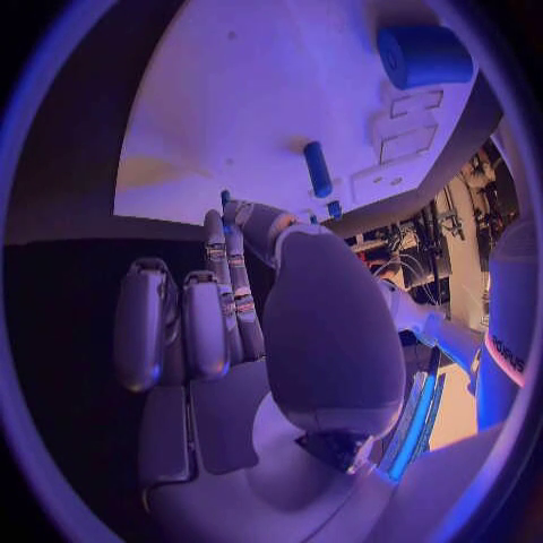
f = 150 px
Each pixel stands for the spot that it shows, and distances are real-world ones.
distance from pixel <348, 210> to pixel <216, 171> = 12.4 inches
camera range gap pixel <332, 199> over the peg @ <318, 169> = 5.1 inches
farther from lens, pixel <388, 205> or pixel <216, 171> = pixel <388, 205>
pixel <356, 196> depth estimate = 9.6 inches
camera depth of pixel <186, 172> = 4.7 inches
